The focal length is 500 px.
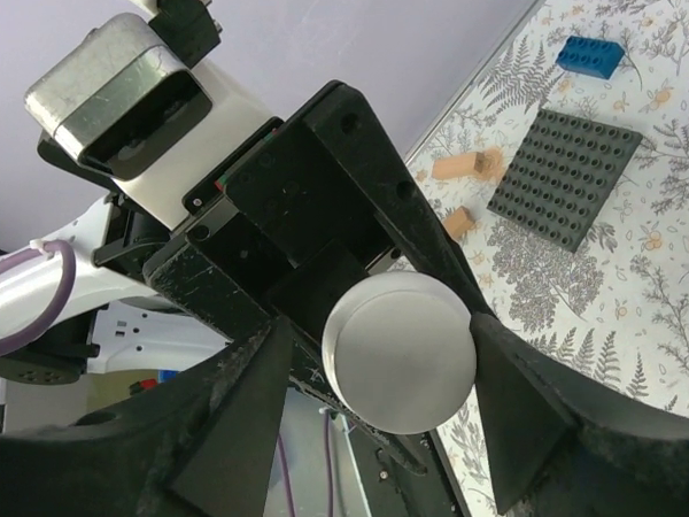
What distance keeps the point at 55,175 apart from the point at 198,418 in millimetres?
729

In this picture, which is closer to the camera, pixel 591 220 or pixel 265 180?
pixel 265 180

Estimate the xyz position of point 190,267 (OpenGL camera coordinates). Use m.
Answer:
(-0.053, -0.003, -0.176)

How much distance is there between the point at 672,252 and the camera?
39.9 centimetres

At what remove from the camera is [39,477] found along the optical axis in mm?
48

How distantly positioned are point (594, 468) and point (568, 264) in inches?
18.10

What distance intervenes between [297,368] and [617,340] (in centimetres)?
34.7

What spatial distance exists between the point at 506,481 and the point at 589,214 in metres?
0.424

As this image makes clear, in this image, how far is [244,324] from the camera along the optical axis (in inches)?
7.42

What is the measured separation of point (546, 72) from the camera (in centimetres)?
56.4

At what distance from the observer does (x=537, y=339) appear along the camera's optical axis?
1.579ft

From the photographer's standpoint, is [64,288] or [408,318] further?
[64,288]

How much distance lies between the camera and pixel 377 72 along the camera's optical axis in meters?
0.707

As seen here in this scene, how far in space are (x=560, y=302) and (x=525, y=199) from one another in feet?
0.407

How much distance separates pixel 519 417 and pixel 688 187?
16.35 inches

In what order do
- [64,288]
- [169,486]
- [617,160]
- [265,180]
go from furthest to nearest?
[617,160] > [64,288] > [265,180] > [169,486]

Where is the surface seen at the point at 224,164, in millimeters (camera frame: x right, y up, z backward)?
(-44, 35, -190)

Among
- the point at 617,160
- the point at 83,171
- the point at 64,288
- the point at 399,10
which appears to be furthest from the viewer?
the point at 399,10

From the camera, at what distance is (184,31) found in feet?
0.512

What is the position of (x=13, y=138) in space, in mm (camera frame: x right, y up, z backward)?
(-414, 150, -651)

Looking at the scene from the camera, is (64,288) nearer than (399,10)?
Yes

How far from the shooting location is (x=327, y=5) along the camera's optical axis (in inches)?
24.73

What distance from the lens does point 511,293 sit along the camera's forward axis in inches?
20.54
